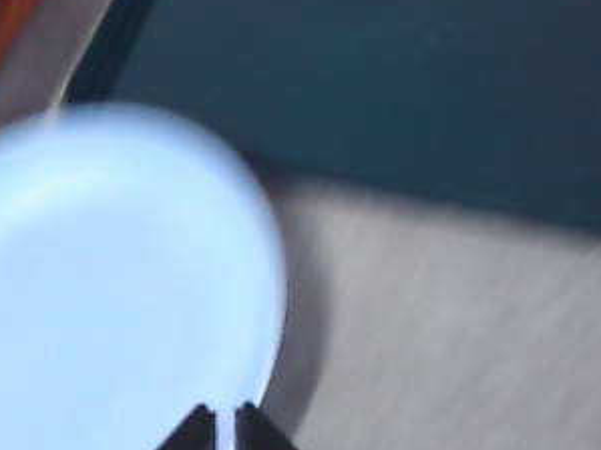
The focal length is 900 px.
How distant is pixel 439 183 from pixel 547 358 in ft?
0.25

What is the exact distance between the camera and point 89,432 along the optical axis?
34.6 centimetres

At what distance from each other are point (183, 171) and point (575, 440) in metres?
0.18

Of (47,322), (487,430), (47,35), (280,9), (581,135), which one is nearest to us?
(487,430)

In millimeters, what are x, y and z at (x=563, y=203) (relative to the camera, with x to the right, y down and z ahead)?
(94, -8, 336)

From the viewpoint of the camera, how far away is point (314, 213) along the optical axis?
36.6 cm

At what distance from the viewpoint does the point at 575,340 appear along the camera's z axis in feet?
1.04

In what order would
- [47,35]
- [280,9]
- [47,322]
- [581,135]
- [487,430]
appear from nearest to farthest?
[487,430] → [581,135] → [47,322] → [280,9] → [47,35]

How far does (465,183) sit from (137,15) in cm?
18.9

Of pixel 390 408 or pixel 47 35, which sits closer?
pixel 390 408

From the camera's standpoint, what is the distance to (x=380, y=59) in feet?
1.27

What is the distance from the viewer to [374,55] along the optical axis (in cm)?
39.0

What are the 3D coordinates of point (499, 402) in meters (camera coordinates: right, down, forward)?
(0.066, 0.060, 0.313)

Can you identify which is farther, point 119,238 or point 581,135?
point 119,238

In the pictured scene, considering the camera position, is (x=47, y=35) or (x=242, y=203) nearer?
(x=242, y=203)

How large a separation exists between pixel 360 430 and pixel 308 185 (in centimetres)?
10.4

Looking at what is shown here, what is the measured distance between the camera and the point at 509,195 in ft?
1.12

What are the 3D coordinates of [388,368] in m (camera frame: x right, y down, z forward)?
(0.031, 0.051, 0.328)

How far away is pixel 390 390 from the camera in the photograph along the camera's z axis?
0.32m

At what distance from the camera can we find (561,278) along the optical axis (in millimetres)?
327

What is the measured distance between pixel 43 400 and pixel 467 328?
0.551 ft

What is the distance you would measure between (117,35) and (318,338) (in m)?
0.19

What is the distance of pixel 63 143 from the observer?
0.39 metres
